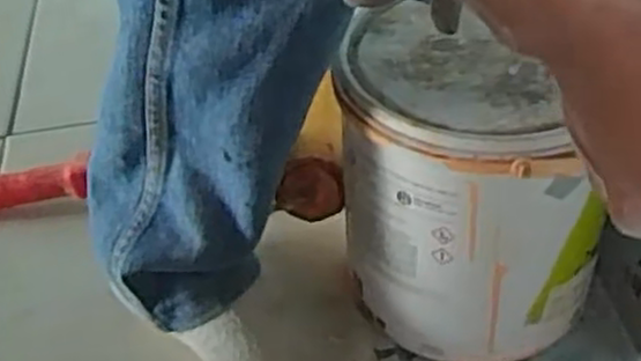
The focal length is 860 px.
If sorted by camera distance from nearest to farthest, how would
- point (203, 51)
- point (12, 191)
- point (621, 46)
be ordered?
point (621, 46), point (203, 51), point (12, 191)

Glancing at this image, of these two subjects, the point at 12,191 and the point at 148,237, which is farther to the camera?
the point at 12,191

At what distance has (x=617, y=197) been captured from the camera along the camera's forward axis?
1.005 ft

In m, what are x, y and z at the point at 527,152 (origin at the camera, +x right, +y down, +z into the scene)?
(0.105, -0.014, 0.436)

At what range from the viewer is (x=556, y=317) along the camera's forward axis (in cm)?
56.1

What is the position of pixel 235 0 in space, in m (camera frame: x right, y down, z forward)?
(-0.043, -0.090, 0.432)

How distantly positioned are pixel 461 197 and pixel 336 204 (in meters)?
0.15

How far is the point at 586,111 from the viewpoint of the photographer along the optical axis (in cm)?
30.1

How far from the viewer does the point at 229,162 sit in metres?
0.49

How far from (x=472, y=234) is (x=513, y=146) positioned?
6.8cm

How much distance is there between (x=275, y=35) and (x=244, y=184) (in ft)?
0.32

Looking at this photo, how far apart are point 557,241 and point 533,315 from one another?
6.4 centimetres

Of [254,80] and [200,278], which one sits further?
[200,278]

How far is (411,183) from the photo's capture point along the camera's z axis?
1.570 ft

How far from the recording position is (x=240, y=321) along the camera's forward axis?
54.0cm

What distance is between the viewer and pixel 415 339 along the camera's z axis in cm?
57.2

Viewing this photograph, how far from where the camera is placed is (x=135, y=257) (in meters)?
0.53

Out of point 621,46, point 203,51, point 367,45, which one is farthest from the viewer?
point 367,45

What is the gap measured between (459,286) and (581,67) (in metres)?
0.25

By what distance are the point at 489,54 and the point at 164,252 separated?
0.23m

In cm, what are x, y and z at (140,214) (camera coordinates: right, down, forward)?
(-11.2, 2.1, 53.3)

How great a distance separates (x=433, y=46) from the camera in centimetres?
50.9

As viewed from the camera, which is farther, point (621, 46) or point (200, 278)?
point (200, 278)
